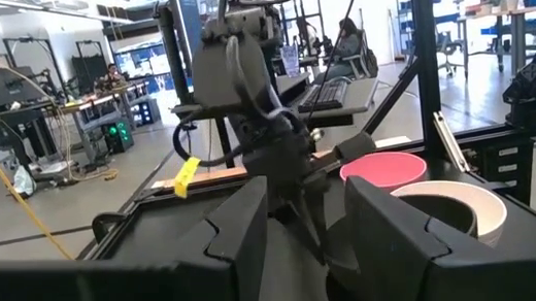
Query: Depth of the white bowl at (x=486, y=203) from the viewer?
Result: roughly 17.7 inches
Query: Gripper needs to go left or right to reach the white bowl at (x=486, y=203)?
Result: right
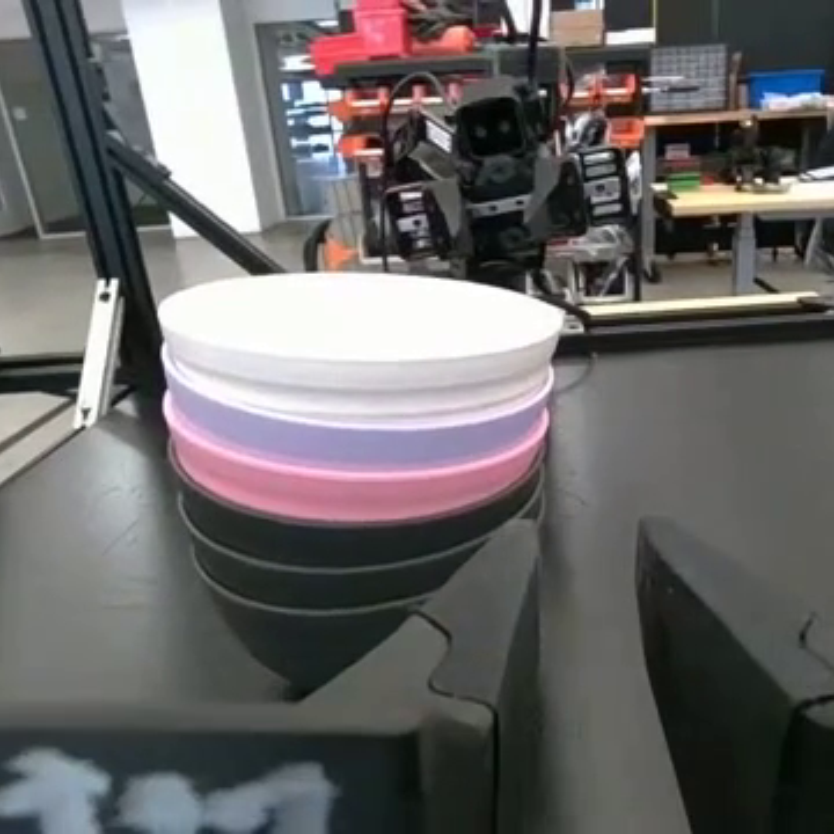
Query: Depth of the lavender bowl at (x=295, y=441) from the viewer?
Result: roughly 9.2 inches
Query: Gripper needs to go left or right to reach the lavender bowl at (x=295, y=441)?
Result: left
